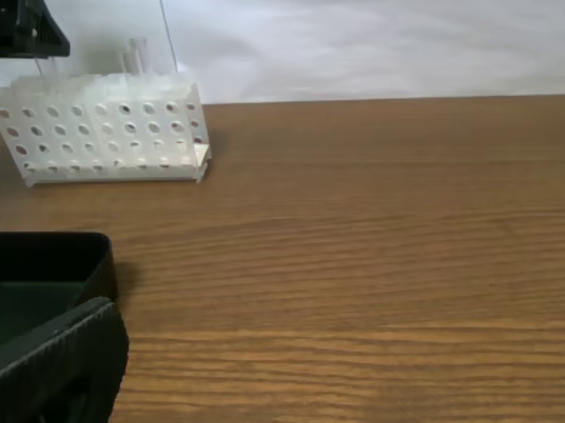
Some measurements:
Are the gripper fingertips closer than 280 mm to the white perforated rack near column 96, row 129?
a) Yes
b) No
b)
